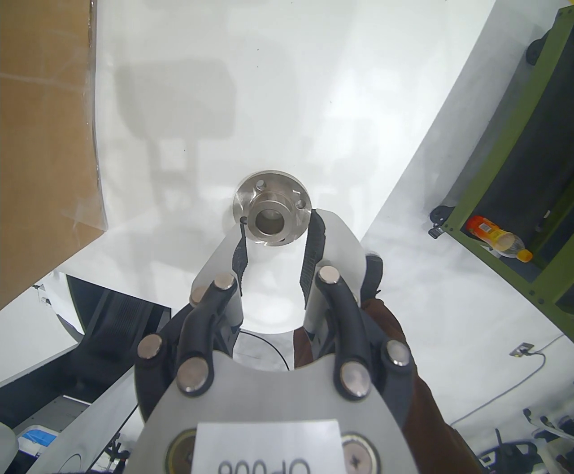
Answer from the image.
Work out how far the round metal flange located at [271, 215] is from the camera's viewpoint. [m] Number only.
0.139
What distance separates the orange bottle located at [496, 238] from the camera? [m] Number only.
0.567
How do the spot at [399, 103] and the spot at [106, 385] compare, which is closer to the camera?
spot at [399, 103]
